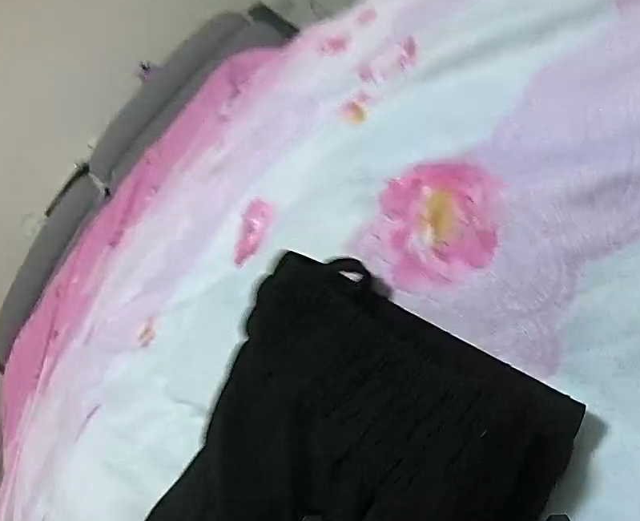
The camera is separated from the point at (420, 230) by 23.6 centimetres.
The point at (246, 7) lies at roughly 211.2 centimetres from the camera.
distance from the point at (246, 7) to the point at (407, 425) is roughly 237.0 centimetres
